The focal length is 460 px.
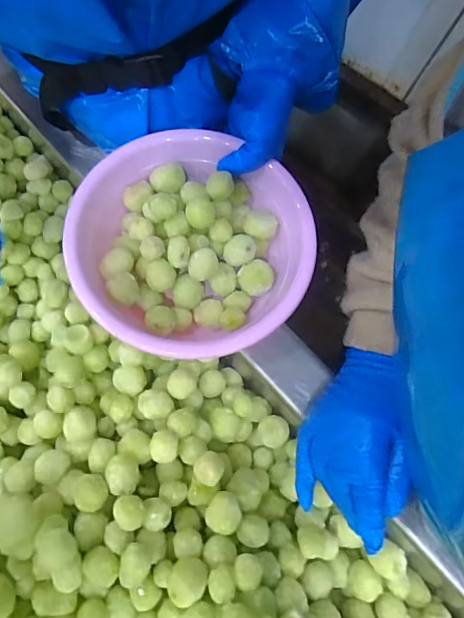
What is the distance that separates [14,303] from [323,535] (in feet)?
1.34

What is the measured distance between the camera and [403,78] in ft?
3.40

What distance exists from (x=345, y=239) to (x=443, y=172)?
4.337 feet

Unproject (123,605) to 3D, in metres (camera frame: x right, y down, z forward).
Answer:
(-0.096, 0.249, 0.431)

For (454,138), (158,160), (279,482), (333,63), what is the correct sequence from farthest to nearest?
(279,482), (158,160), (333,63), (454,138)

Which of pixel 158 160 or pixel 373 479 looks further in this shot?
pixel 158 160

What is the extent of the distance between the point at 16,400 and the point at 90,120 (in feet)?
0.99

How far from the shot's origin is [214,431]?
1.591 ft

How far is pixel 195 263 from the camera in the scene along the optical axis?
1.369ft

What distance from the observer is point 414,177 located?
0.28 m

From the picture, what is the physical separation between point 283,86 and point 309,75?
0.081 ft

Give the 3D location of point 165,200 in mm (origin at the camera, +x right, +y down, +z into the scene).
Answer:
(-63, -103, 410)

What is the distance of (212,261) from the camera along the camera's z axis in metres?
0.42

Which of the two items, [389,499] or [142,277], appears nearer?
[389,499]

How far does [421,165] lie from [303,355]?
0.22 m

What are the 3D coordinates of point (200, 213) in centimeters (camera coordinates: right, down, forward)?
(-3.0, -9.1, 41.4)

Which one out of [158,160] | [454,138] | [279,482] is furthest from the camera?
[279,482]

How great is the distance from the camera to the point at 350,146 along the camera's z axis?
124.6 cm

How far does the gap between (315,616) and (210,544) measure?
0.345 feet

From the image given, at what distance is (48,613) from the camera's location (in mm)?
419

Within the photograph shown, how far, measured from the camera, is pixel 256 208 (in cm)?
45.8

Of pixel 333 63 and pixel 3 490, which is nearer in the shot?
pixel 333 63

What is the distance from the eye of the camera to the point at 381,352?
1.330 ft
